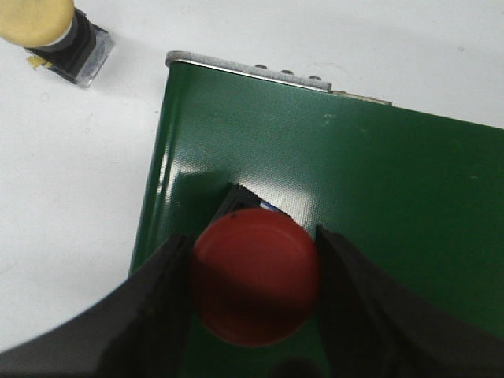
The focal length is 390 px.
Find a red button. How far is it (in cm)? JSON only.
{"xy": [253, 286], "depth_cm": 11.1}
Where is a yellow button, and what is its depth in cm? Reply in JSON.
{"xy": [55, 35], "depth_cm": 18.0}
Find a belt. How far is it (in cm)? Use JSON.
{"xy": [354, 205], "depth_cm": 19.1}
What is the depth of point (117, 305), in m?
0.078
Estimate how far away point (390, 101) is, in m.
0.268
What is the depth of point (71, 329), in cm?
7.0
